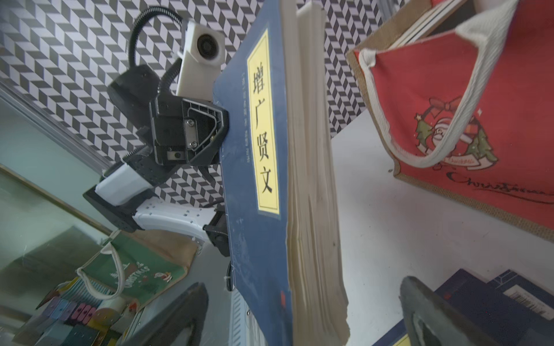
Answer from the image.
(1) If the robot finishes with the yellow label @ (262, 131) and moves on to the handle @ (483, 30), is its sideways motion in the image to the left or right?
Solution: Right
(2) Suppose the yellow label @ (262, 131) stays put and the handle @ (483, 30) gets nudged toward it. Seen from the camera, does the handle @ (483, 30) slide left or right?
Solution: Left
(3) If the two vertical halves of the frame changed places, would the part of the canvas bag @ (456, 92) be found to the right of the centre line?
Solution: No
